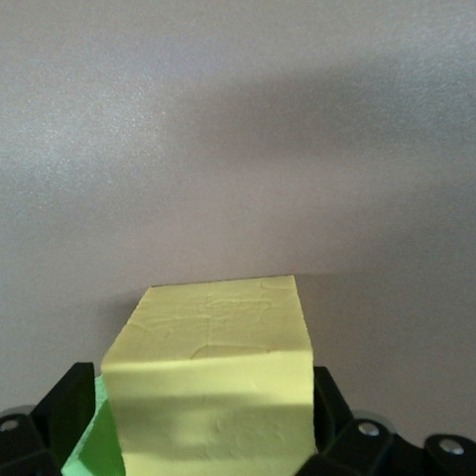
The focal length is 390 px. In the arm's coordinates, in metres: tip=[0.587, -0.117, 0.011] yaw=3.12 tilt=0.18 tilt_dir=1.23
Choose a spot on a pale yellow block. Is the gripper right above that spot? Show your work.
Pale yellow block: at (207, 367)
Where the gripper would land: (201, 387)
Error right in the picture ≈ 0.008 m
Error up in the picture ≈ 0.037 m
Picture right, in the arm's axes = (cos(yaw), sin(yaw)) = (cos(3.12), sin(3.12)) = (-1.000, 0.022)
Picture up, in the arm's axes = (-sin(yaw), cos(yaw)) = (-0.022, -1.000)
Move = error right × picture right + error up × picture up = 0.008 × (-1.000, 0.022) + 0.037 × (-0.022, -1.000) = (-0.009, -0.037) m
Target = tip + move = (0.587, -0.117) + (-0.009, -0.037) = (0.578, -0.154) m
Distance to move = √((-0.009)² + (-0.037)²) = 0.038 m
Lined up (within 0.02 m)? 0.038 ≥ 0.02, so no
